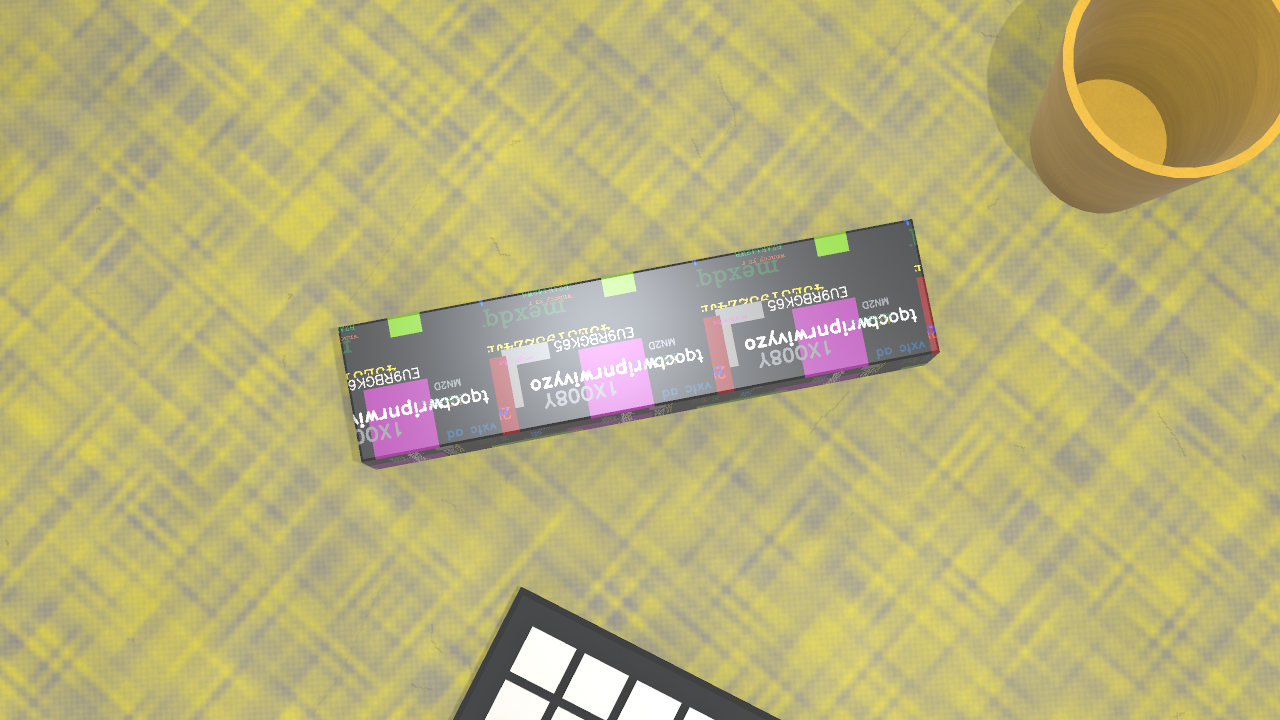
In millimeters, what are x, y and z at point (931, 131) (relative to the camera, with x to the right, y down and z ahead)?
(99, -78, 735)

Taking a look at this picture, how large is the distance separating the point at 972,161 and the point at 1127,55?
2.45 inches

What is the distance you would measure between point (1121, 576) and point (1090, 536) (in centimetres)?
1.7

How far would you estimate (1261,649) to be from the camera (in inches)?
28.15

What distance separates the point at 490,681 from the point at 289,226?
16.8cm

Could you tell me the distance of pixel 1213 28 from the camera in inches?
26.13

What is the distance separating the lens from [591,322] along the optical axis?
689mm

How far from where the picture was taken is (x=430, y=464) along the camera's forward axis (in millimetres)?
723

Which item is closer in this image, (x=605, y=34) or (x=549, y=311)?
(x=549, y=311)

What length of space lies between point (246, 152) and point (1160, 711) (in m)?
0.358

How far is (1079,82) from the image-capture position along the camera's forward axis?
731mm

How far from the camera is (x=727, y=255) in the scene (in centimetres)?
69.1

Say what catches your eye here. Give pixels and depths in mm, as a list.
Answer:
- cup (1156, 98): 727 mm

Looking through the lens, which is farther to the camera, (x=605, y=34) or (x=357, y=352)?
(x=605, y=34)

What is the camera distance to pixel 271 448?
72.4 centimetres

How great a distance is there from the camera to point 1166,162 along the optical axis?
2.380 feet

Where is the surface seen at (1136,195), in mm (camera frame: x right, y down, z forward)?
(154, -51, 671)
